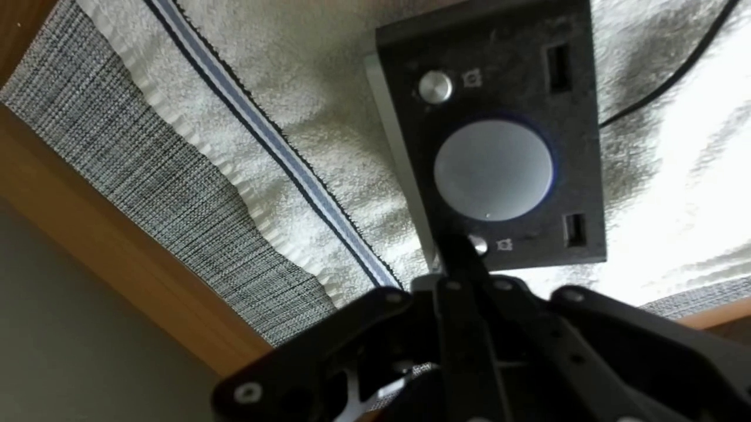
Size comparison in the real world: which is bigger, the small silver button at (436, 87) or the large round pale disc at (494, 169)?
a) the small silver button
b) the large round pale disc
b

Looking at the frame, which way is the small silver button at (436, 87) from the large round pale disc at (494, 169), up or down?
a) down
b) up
b

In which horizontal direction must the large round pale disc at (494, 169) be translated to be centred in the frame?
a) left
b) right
a

